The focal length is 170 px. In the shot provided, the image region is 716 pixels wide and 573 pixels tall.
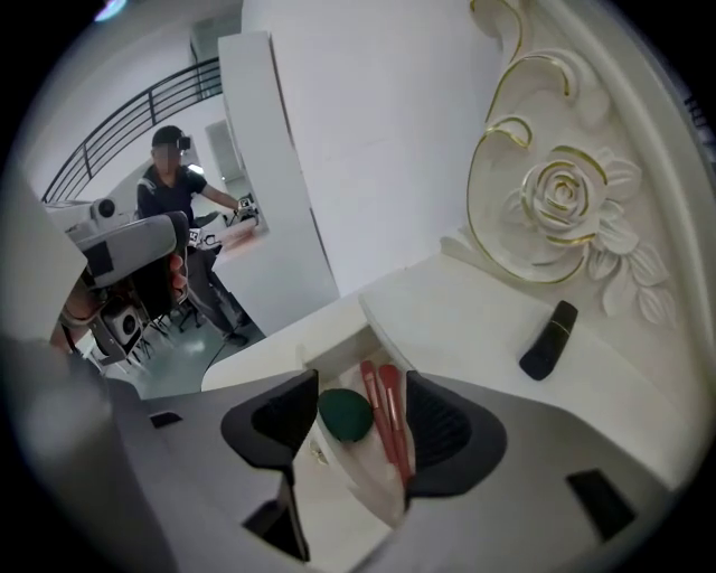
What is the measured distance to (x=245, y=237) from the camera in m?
1.030

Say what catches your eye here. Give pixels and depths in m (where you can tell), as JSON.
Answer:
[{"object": "dark green makeup sponge", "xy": [344, 413], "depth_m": 0.132}, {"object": "black lipstick tube", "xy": [549, 339]}, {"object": "person", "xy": [170, 190]}, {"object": "drawer floor", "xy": [335, 477]}]

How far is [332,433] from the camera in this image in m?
0.120

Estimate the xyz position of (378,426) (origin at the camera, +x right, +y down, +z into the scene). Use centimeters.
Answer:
(1.8, 13.4, 13.7)

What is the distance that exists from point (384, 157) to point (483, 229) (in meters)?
0.250

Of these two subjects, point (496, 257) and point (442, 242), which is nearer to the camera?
point (496, 257)

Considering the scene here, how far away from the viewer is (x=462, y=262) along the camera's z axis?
18.0cm

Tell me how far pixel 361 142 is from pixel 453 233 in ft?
0.997

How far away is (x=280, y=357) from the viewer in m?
0.240

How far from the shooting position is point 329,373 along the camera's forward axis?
0.567 feet

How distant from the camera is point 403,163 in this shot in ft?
0.810

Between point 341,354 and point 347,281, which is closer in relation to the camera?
point 341,354

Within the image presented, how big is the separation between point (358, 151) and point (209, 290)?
1.541 m

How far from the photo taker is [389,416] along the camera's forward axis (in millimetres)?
143

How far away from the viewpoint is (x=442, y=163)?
18.9cm

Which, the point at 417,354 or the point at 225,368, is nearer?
the point at 417,354

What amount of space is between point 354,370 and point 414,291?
0.375ft

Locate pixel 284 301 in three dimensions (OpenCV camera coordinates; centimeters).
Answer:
(-49.4, 8.6, 105.2)
